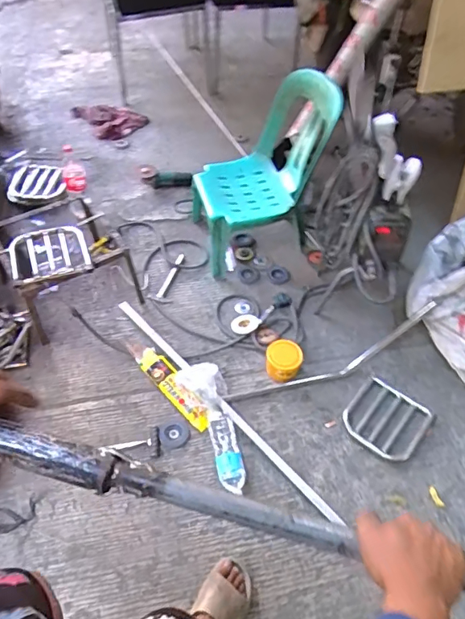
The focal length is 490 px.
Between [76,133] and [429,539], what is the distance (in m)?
2.608

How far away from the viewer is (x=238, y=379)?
167.5 centimetres

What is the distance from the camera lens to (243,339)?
69.26 inches

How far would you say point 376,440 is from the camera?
60.65 inches

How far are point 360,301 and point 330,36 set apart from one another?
1.230 metres

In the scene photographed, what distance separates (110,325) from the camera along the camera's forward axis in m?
1.809

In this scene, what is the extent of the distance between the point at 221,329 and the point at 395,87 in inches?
46.57

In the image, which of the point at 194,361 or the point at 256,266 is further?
the point at 256,266

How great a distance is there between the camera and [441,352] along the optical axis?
1728mm

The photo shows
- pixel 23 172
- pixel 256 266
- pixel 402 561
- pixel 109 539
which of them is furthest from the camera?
pixel 23 172

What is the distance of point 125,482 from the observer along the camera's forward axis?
56.1 cm

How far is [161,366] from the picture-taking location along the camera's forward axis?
1671 mm

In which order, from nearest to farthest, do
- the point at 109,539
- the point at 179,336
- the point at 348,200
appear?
the point at 109,539 < the point at 348,200 < the point at 179,336

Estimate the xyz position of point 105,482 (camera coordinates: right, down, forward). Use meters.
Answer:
(-0.145, 0.198, 0.555)

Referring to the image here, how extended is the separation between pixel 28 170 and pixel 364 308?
165.5cm

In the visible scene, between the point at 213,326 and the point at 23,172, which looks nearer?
the point at 213,326

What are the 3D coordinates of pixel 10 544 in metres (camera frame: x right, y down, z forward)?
(-0.614, 0.649, 1.343)

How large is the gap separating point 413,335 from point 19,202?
175.9 cm

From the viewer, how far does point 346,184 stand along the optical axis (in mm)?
1635

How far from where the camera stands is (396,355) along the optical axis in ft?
5.654

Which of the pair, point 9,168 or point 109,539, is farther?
point 9,168

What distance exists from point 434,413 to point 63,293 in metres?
1.410

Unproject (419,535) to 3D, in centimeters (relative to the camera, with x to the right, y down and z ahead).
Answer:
(19.6, 23.8, 51.1)
